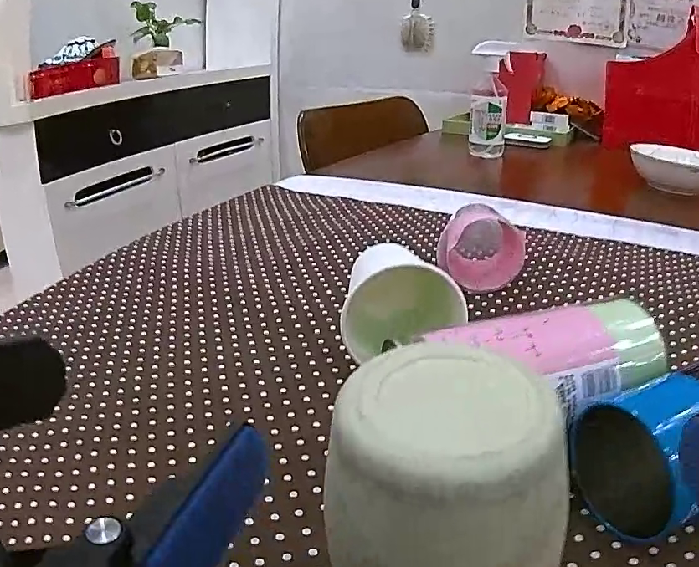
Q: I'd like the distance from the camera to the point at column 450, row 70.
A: about 1367 mm
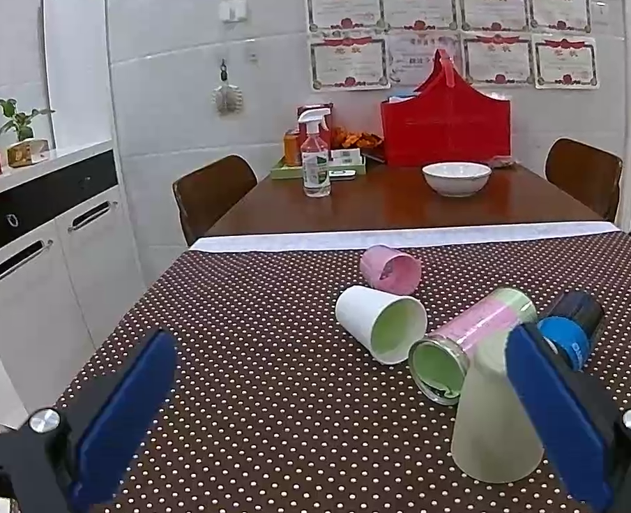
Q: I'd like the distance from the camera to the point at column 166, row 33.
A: about 1427 mm
